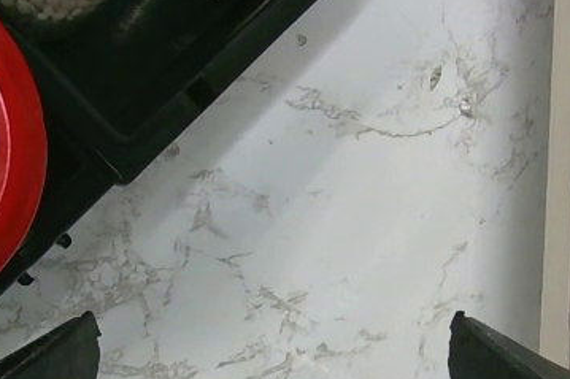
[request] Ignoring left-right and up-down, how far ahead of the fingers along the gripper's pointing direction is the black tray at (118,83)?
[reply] That'd be 0.126 metres.
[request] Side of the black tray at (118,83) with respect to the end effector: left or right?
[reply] It's left for the black tray at (118,83).
